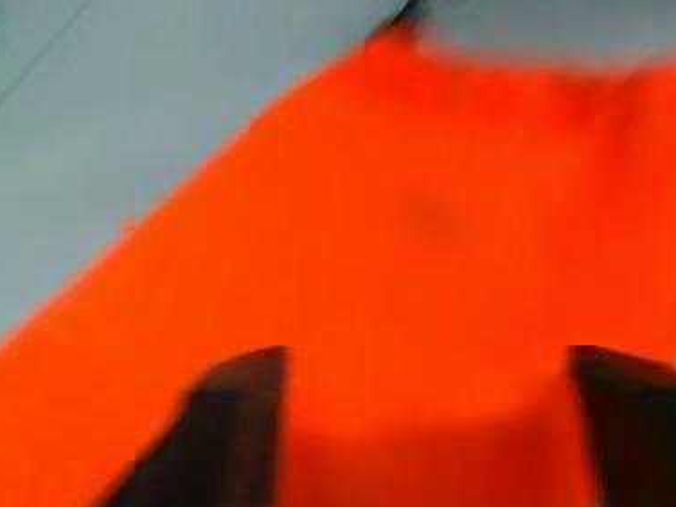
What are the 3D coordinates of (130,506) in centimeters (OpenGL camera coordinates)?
(-2.1, -2.5, -6.8)

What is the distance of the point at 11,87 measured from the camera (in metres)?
0.362

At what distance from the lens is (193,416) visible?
78 mm

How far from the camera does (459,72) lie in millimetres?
207

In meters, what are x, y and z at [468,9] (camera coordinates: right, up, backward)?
(0.045, 0.084, -0.252)

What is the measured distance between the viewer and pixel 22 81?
363 millimetres

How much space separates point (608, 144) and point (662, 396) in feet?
0.355

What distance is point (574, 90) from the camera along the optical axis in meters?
0.188

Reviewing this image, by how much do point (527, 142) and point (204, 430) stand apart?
0.133 m

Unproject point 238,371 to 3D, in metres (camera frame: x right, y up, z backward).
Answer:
(-0.013, -0.015, -0.090)

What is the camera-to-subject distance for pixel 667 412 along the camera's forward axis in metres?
0.074

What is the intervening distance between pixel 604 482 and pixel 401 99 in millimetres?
144

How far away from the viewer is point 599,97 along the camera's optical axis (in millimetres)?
184

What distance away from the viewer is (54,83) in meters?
0.346

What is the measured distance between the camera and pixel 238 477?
2.78 inches
